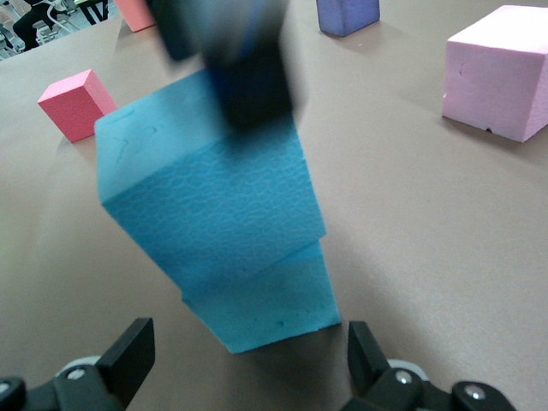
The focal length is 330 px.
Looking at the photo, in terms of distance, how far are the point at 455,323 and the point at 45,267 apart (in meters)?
0.29

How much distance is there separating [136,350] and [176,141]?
8.7cm

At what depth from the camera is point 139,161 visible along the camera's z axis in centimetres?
9.8

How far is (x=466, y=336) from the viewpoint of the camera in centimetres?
15.1

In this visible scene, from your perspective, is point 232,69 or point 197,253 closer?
point 232,69

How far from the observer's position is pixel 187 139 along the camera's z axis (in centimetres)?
9.8

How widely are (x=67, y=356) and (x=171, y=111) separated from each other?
7.07 inches

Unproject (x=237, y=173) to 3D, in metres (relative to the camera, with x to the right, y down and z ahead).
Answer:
(-0.012, -0.010, 0.101)

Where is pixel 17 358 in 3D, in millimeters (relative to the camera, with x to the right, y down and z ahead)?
(-166, 97, 211)

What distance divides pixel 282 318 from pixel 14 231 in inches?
11.96

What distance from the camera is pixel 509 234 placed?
180mm

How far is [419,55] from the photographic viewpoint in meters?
0.35

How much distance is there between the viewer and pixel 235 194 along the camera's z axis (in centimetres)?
10.5

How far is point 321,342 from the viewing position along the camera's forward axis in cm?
16.7

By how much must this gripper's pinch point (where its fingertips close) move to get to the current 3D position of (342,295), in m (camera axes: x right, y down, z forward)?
(0.047, -0.011, 0.018)

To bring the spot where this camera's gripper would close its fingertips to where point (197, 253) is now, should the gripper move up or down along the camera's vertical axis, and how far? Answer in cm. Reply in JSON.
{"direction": "up", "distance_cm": 4.3}

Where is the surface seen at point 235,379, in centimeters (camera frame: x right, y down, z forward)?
(-2.0, 8.6, 16.5)

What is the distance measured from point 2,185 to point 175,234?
1.373 ft

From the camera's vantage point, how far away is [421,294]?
6.67 inches

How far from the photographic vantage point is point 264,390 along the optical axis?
158 millimetres

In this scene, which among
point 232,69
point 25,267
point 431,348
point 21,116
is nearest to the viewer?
point 232,69

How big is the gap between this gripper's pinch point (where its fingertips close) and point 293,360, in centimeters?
2.6

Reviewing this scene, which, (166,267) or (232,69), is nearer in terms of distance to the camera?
(232,69)

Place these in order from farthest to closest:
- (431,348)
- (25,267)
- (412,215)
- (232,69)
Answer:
(25,267) > (412,215) > (431,348) > (232,69)

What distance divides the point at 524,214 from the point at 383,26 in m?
0.34

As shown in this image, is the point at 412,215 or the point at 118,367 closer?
the point at 118,367

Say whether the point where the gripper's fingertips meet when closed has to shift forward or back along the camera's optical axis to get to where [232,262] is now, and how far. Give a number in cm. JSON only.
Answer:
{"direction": "back", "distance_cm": 4.0}
